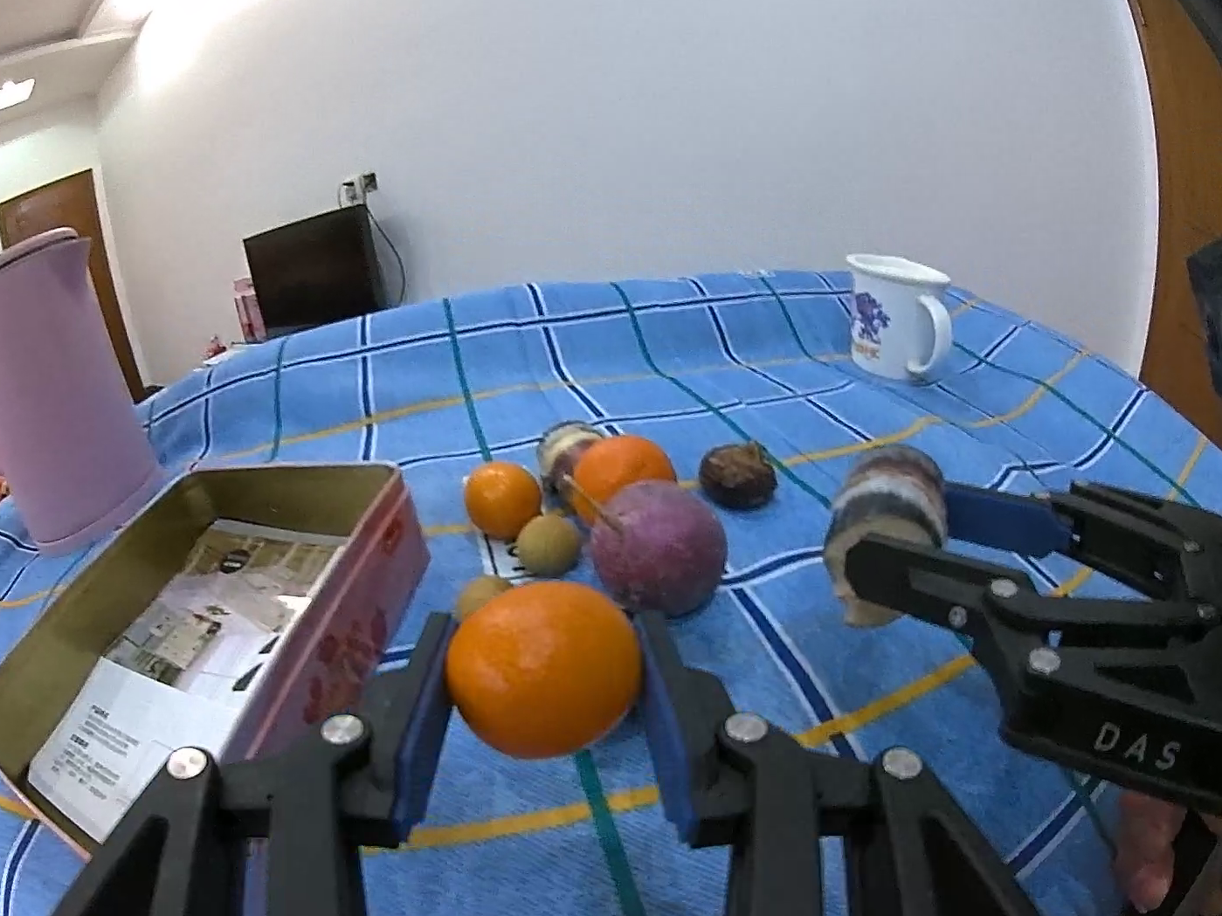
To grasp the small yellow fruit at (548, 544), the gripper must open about 2.7 centimetres.
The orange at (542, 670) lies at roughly 9.0 centimetres from the camera.
